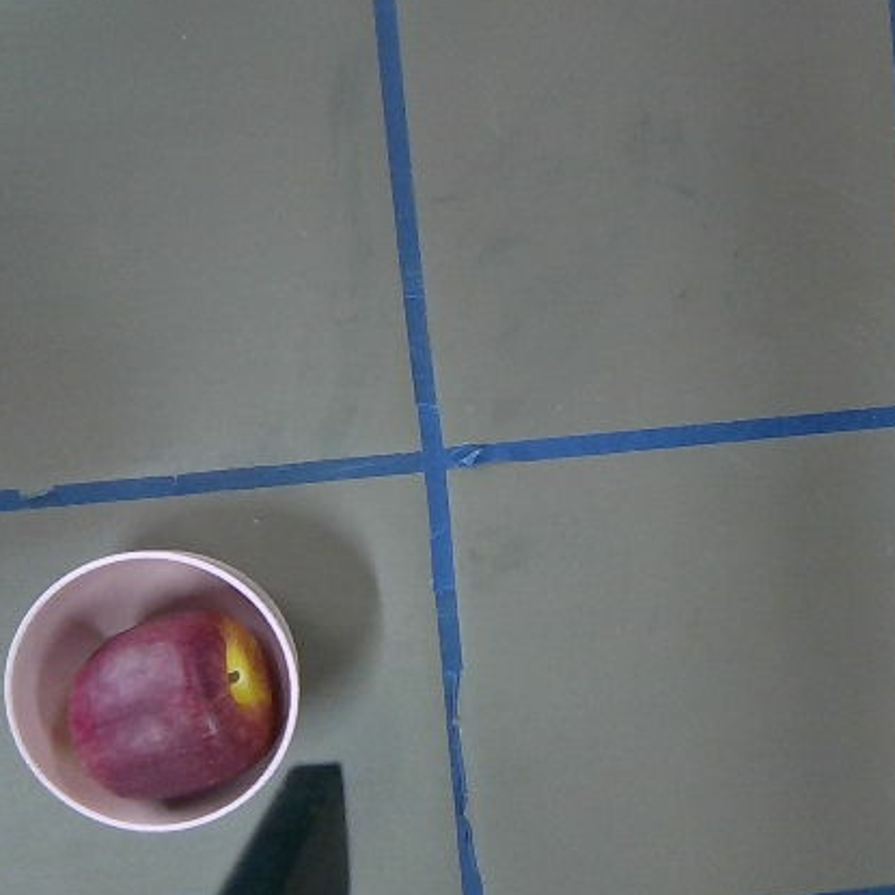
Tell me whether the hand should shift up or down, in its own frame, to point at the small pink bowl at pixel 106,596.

down

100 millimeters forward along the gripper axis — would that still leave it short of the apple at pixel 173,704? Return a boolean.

true

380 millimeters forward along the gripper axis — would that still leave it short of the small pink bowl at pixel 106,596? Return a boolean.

false

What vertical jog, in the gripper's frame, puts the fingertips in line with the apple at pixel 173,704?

81 millimeters down

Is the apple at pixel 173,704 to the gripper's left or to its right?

left

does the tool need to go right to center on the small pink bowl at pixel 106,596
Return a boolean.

false

